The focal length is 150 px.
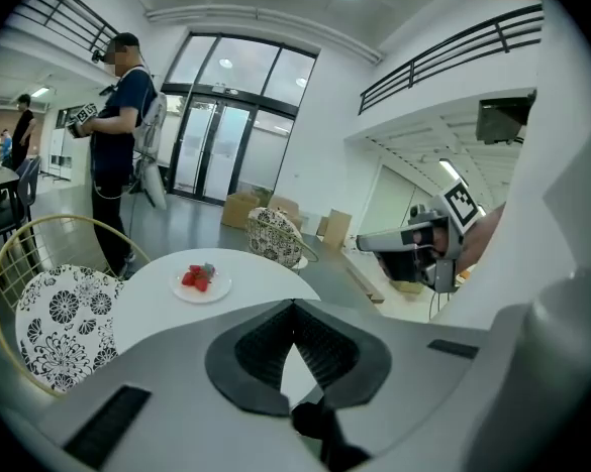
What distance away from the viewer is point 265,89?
254.1 cm

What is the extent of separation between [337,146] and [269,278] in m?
3.609

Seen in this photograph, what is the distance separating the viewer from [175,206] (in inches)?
100.76

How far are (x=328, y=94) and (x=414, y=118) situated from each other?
2220mm

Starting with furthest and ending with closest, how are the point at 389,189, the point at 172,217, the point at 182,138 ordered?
the point at 389,189 > the point at 182,138 > the point at 172,217

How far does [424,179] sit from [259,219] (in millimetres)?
5345

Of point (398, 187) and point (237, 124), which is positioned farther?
point (398, 187)

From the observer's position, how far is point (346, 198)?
360.8cm

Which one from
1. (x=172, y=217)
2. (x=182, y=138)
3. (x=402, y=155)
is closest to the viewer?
(x=172, y=217)

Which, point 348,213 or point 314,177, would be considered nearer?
point 314,177

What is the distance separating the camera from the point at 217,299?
1.008 ft

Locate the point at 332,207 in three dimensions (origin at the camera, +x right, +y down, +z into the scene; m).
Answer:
(0.917, -0.699, 3.639)

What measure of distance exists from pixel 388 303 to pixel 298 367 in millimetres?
2698

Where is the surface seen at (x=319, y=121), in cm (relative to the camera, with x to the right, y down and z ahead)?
(56.1, -254.8, 286.9)

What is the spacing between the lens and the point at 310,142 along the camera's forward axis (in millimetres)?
3035

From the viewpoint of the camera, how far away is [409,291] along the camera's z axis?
2814mm

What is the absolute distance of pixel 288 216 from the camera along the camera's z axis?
2558 millimetres

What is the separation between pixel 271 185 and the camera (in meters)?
3.423

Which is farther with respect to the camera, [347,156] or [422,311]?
[347,156]

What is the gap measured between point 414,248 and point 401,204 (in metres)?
4.932

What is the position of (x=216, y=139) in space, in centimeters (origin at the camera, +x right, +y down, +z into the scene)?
(-178.2, -217.4, 283.0)

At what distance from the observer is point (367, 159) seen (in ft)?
10.932

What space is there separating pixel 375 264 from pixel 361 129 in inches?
125.19
